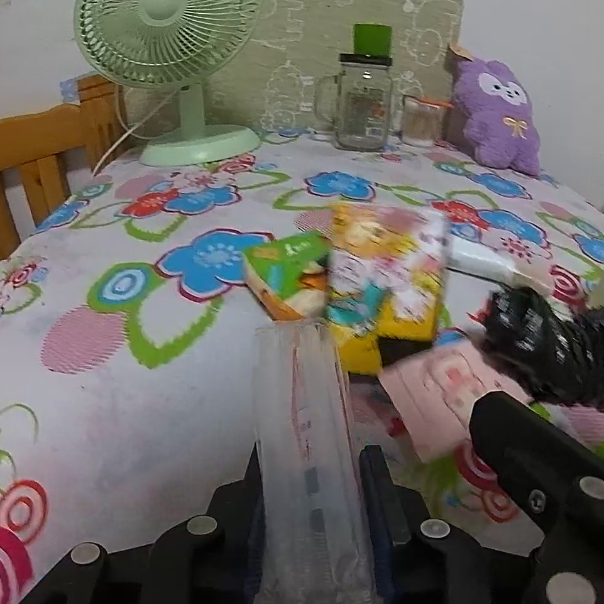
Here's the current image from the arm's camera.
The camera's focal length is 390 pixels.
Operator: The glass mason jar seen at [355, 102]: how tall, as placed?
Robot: It stands 5.0 inches high.
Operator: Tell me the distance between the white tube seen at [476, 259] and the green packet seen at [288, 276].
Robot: Roughly 5.2 inches.
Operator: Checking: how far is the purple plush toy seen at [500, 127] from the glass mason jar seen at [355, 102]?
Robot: Roughly 8.9 inches.
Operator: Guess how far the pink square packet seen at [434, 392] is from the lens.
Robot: About 5.9 inches.
